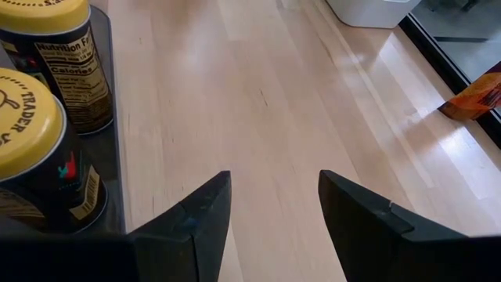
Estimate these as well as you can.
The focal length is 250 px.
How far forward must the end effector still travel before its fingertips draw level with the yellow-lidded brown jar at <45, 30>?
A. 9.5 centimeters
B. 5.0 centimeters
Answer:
B.
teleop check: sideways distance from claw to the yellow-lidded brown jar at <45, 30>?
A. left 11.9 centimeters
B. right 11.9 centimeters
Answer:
A.
